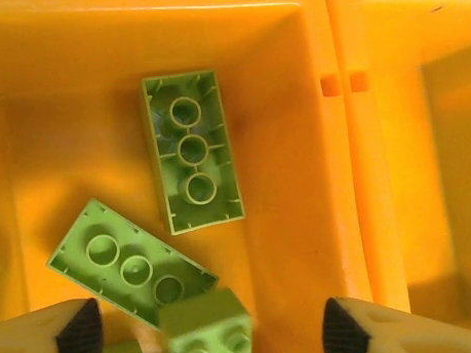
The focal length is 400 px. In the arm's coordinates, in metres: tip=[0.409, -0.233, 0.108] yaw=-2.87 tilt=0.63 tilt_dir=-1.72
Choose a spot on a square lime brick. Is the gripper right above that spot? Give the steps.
Square lime brick: at (203, 345)
Going straight down, the gripper lands at: (159, 274)
Error right in the picture ~ 0.011 m
Error up in the picture ~ -0.022 m
Picture right, in the arm's axes = (cos(yaw), sin(yaw)) = (cos(-2.87), sin(-2.87)) = (-0.963, -0.268)
Picture up, in the arm's axes = (-sin(yaw), cos(yaw)) = (0.268, -0.963)
Move = error right * picture right + error up * picture up = 0.011 * (-0.963, -0.268) + (-0.022) * (0.268, -0.963) = (-0.016, 0.018) m
Goal = tip + move = (0.409, -0.233) + (-0.016, 0.018) = (0.393, -0.215) m
Distance to move = sqrt((-0.016)**2 + 0.018**2) = 0.024 m
Lined up (within 0.02 m)? 0.024 >= 0.02, so no
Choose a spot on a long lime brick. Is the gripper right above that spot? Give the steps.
Long lime brick: at (192, 151)
Going straight down, the gripper lands at: (159, 274)
Error right in the picture ~ 0.012 m
Error up in the picture ~ 0.051 m
Picture right, in the arm's axes = (cos(yaw), sin(yaw)) = (cos(-2.87), sin(-2.87)) = (-0.963, -0.268)
Picture up, in the arm's axes = (-sin(yaw), cos(yaw)) = (0.268, -0.963)
Move = error right * picture right + error up * picture up = 0.012 * (-0.963, -0.268) + 0.051 * (0.268, -0.963) = (0.002, -0.052) m
Goal = tip + move = (0.409, -0.233) + (0.002, -0.052) = (0.411, -0.285) m
Distance to move = sqrt(0.002**2 + (-0.052)**2) = 0.052 m
Lined up (within 0.02 m)? 0.052 >= 0.02, so no
